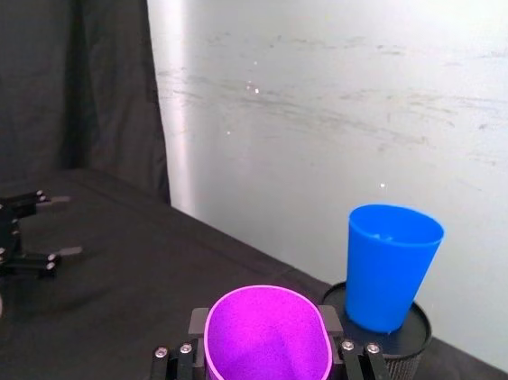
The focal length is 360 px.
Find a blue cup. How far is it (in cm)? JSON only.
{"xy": [381, 298], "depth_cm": 24.7}
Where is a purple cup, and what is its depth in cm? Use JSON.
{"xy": [267, 345], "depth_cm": 16.7}
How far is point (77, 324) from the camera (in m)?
0.387
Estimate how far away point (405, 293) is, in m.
0.241
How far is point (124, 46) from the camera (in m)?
0.836
